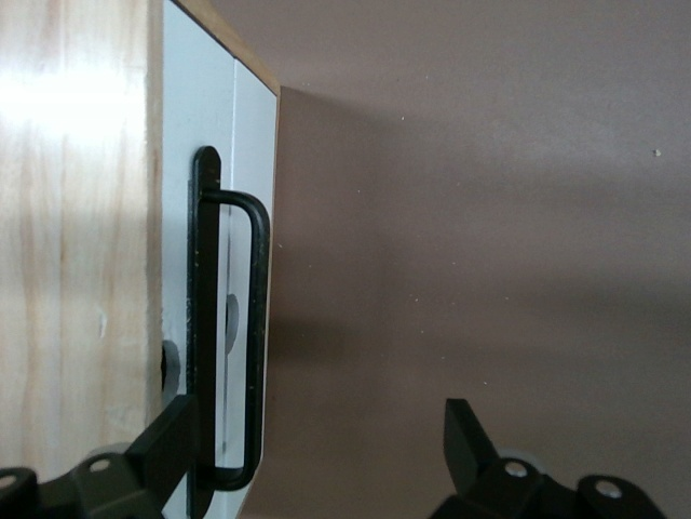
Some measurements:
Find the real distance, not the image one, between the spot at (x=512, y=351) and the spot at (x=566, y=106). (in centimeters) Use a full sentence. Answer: Measured point to point, the spot at (x=512, y=351) and the spot at (x=566, y=106) are 21.1 centimetres apart.
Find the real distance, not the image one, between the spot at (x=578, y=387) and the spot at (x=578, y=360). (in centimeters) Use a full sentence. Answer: Measured point to point, the spot at (x=578, y=387) and the spot at (x=578, y=360) are 2.5 centimetres apart.
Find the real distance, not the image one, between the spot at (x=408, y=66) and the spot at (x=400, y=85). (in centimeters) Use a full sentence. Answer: Measured point to point, the spot at (x=408, y=66) and the spot at (x=400, y=85) are 1.7 centimetres apart.
